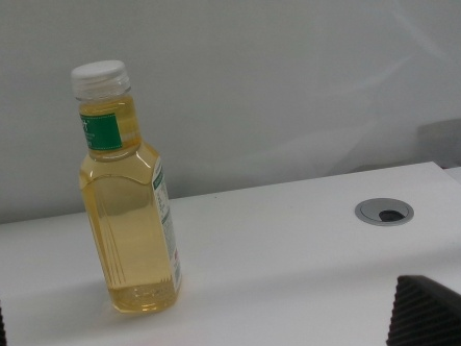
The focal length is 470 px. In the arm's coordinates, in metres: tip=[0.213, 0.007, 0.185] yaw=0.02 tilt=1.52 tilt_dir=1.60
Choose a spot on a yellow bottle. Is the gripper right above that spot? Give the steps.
Yellow bottle: pixel (127, 235)
Where the gripper would land: below the image
Offset right in the image ≈ -0.059 m
Offset up in the image ≈ 0.216 m
Image right, in the arm's axes = (cos(yaw), sin(yaw)) = (cos(0.02), sin(0.02)) = (1.000, 0.020)
Image up, in the arm's axes = (-sin(yaw), cos(yaw)) = (-0.020, 1.000)
Move = offset right · image right + offset up · image up = -0.059 · (1.000, 0.020) + 0.216 · (-0.020, 1.000) = (-0.063, 0.215) m
Goal = tip + move = (0.213, 0.007) + (-0.063, 0.215) = (0.150, 0.222) m
Length of the move = √((-0.063)² + 0.215²) = 0.224 m
Lined up (within 0.02 m)? 0.224 ≥ 0.02, so no
